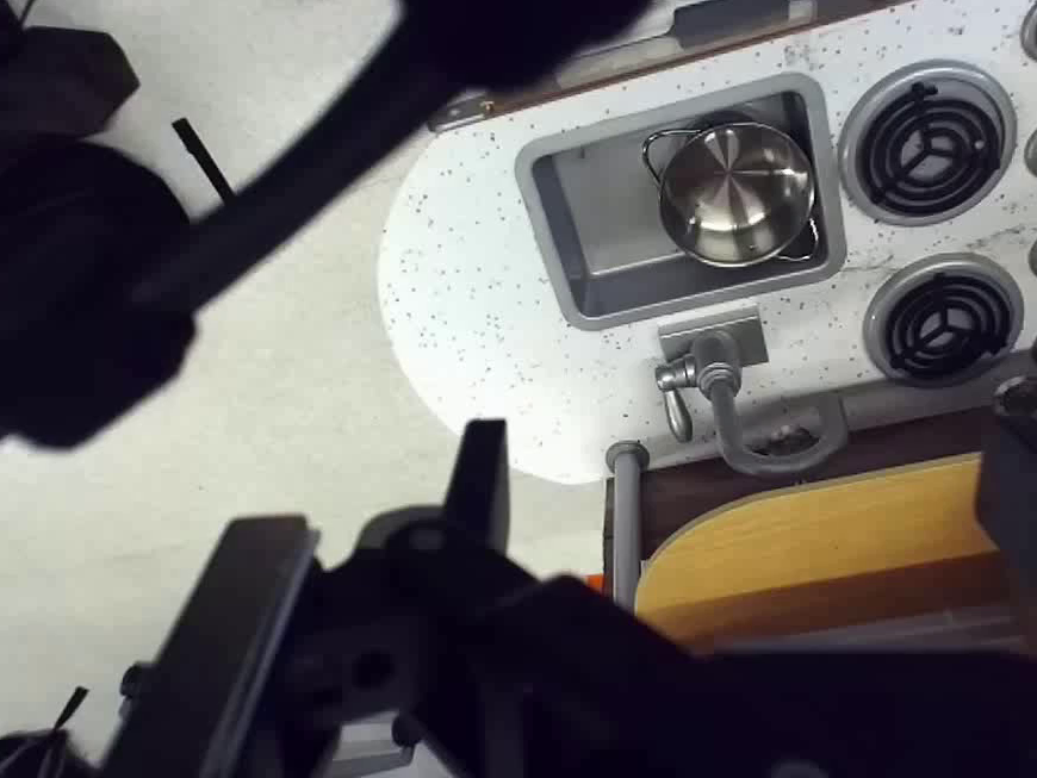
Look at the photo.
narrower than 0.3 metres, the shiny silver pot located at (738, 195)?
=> yes
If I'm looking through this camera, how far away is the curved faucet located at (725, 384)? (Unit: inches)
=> About 29.0 inches from the camera.
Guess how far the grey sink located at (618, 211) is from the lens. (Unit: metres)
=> I'd say 0.787 metres.
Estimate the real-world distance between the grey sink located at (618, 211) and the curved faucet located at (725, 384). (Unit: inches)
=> It's about 7.3 inches.
